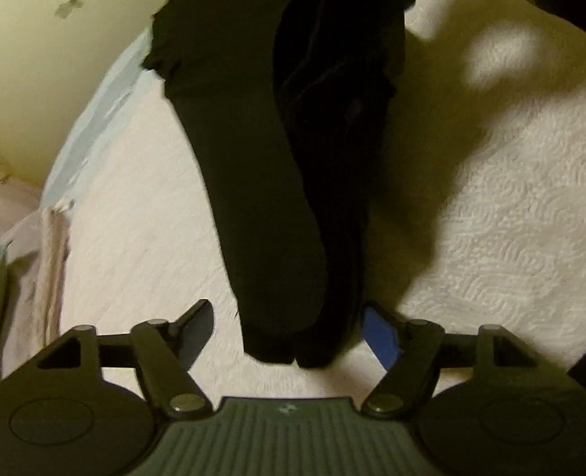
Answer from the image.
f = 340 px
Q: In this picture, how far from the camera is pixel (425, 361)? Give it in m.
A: 0.078
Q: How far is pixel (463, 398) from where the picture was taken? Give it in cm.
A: 5.8
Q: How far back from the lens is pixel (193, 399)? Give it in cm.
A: 6.2
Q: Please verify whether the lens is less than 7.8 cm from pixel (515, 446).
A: yes
